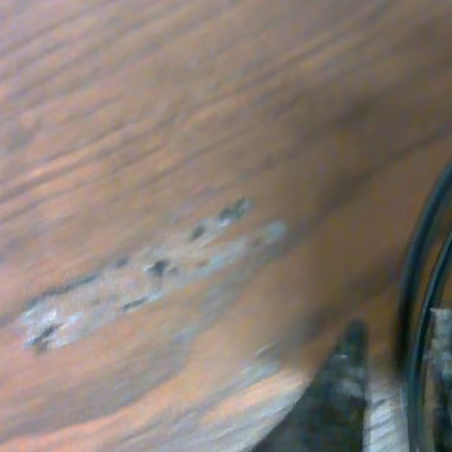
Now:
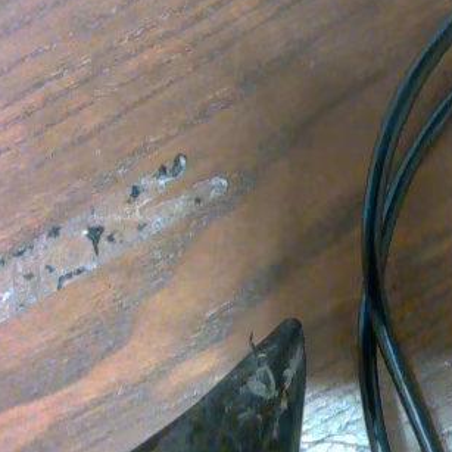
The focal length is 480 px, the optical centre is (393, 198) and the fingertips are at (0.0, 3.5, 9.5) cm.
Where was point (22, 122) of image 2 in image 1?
[102, 160]
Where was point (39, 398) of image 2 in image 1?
[94, 419]
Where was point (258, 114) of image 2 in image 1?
[318, 166]
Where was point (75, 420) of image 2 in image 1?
[126, 443]
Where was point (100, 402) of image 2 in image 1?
[151, 428]
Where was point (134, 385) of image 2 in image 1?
[184, 413]
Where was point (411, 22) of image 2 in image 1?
out of view
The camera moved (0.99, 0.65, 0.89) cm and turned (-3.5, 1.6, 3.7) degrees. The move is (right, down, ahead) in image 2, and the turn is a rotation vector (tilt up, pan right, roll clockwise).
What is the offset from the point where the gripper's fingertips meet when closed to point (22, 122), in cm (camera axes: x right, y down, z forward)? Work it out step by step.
Same point in image 1: (102, 160)
Lens distortion: small
Corrected for the turn = (102, 160) rotated by (3.5, -1.6, -3.7) degrees = (79, 149)
Disparity in x = 79 − 22 = 57 px
Pixels from centre = 79 − 393 = -314 px
Depth = (focal length × move right − pixels from centre × move ahead) ÷ disparity = (480 × 0.99 − (-314) × 0.89) ÷ 57 = (475.2 − (-279.46)) ÷ 57 = 754.66 ÷ 57 = 13.2 cm
Right of the camera = (x − centre x) × depth ÷ focal length = (22 − 393) × 13.2 ÷ 480 = -10.2 cm
Down from the camera = (y − centre y) × depth ÷ focal length = (122 − 198) × 13.2 ÷ 480 = -2.1 cm
Offset = (right, down, depth) − fingertips = (-10.2, -2.1, 13.2) − (0.0, 3.5, 9.5) = (-10.2, -5.6, 3.7) cm
Between the fingers? no
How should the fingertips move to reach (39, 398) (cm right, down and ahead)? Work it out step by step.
Same point in image 1: (94, 419)
Lens distortion: small
Corrected for the turn = (94, 419) rotated by (3.5, -1.6, -3.7) degrees = (97, 407)
Disparity in x = 97 − 39 = 58 px
Pixels from centre = 97 − 393 = -296 px
Depth = (focal length × move right − pixels from centre × move ahead) ÷ disparity = (480 × 0.99 − (-296) × 0.89) ÷ 58 = (475.2 − (-263.44)) ÷ 58 = 738.64 ÷ 58 = 12.7 cm
Right of the camera ≈ -9.5 cm
Down from the camera ≈ 5.4 cm
Offset = (right, down, depth) − fingertips = (-9.5, 5.4, 12.7) − (0.0, 3.5, 9.5) = (-9.5, 1.9, 3.2) cm
Between the fingers? no
